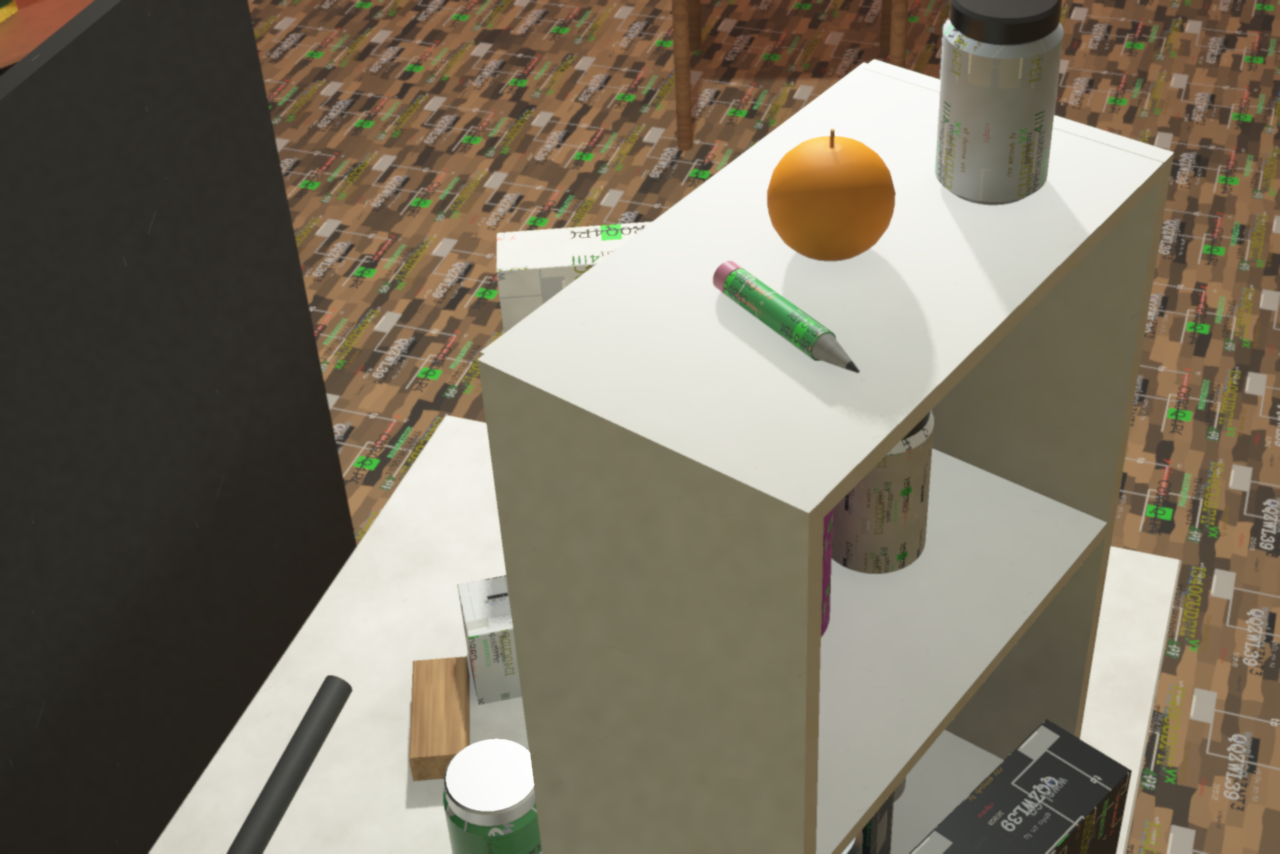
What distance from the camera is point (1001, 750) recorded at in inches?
53.76

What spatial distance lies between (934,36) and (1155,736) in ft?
5.965

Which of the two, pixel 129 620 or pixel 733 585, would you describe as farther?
pixel 129 620

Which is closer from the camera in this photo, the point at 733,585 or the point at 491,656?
the point at 733,585

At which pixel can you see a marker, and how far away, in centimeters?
(780, 315), 88.8 centimeters

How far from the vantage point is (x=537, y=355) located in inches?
35.27

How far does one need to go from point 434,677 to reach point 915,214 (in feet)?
2.097

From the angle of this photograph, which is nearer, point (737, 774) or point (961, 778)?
point (737, 774)

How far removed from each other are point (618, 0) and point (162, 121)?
250.4cm

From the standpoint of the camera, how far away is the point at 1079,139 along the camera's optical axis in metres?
1.026

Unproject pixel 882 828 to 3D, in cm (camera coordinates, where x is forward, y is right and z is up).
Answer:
(126.4, 16.7, -27.7)

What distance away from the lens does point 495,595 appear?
1.436m

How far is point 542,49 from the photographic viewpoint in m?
3.685

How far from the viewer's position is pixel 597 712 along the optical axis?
100.6cm

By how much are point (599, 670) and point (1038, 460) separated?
36.1cm

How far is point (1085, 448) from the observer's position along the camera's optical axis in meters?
1.152

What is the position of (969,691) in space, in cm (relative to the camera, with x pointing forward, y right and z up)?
(107.5, 19.3, -15.5)

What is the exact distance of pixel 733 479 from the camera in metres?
0.819
